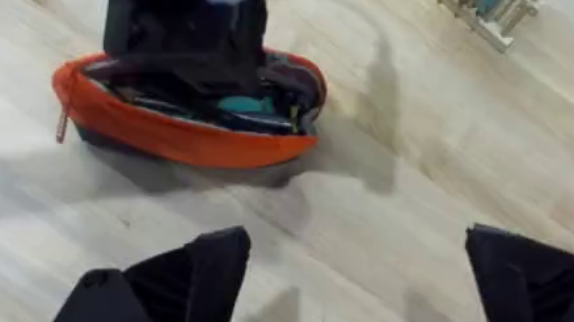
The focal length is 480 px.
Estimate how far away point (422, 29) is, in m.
0.543
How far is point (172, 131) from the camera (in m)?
0.391
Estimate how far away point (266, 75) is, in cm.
44.5
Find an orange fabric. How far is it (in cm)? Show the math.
Position in the image: (199, 145)
Edges: (53, 75), (277, 162)
Size in pixels = √((277 - 53)² + (162 - 75)²) = 240 px
Real size ≈ 19.3 cm
Distance from the camera = focal length × real size / size in pixels = 480 × 19.3 / 240 = 38.6 cm
